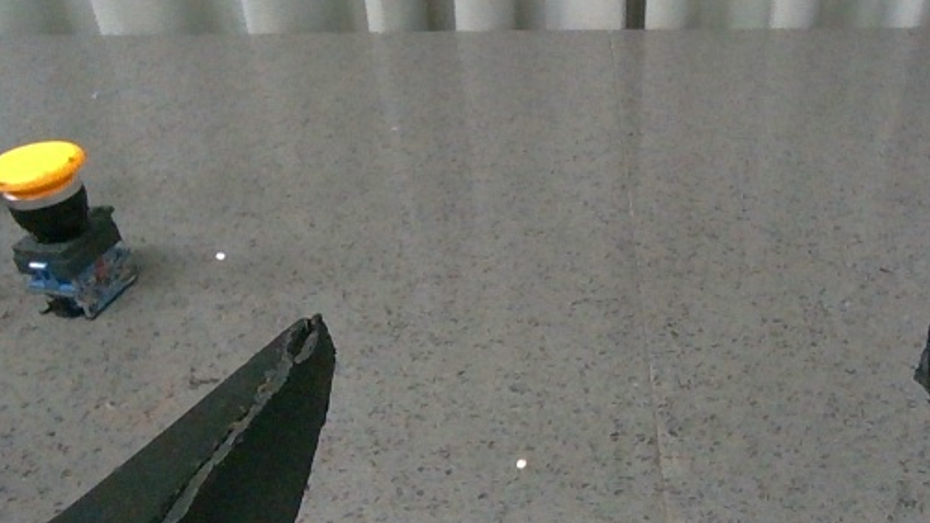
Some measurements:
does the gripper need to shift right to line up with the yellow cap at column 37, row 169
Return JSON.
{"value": false}

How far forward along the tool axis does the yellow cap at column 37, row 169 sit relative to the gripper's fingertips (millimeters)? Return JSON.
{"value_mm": 196}

